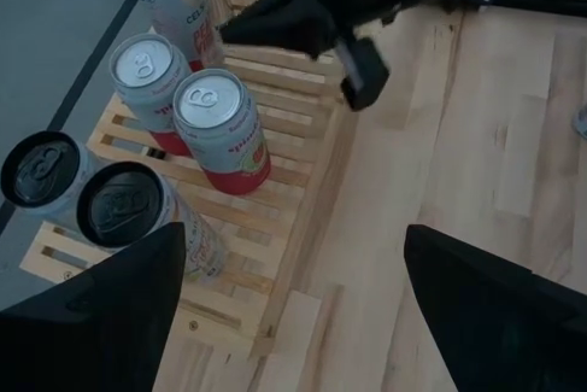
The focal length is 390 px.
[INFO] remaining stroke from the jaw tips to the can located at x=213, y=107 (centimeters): 19
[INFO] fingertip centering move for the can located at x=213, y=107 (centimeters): 5 left, 1 up
